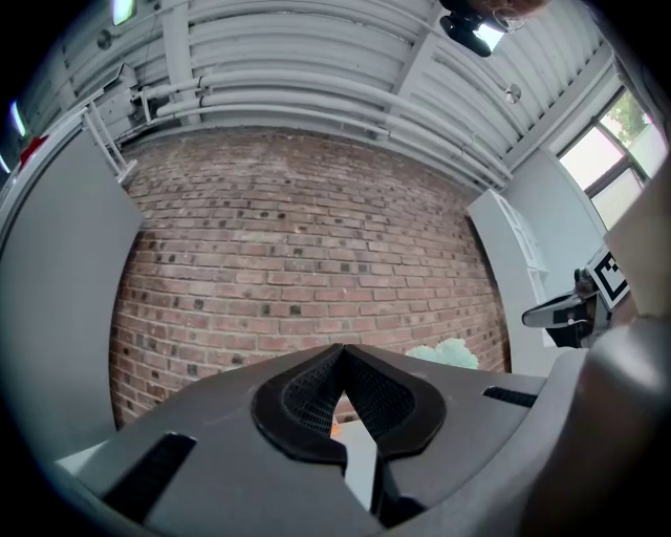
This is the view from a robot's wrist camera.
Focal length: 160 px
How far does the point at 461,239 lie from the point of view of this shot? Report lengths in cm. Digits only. 97.0
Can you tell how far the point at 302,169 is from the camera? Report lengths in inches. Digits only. 32.0
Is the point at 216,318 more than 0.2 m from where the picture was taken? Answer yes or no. yes
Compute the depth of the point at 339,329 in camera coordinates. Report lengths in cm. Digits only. 55.5
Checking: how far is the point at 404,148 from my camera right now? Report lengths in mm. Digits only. 1203
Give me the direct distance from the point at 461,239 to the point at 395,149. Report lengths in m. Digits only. 0.991
